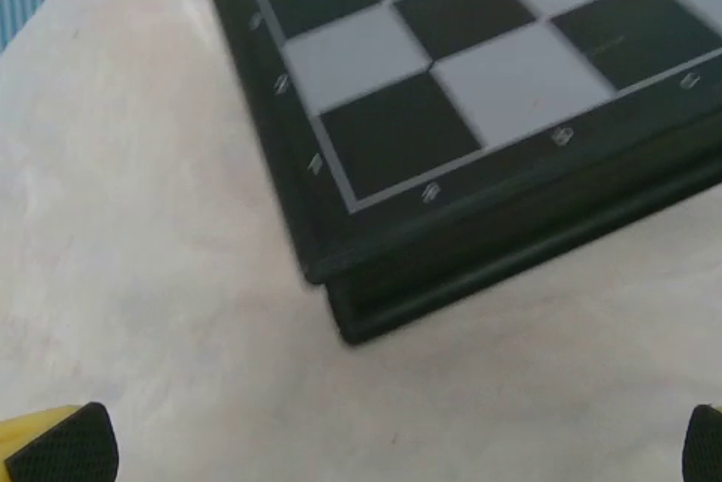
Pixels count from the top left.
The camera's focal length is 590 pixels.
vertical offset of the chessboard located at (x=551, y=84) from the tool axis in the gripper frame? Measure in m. up: 0.033 meters
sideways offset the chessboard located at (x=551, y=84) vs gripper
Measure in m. right: 0.046 meters
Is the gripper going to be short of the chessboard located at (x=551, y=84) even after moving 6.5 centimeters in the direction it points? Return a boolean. true
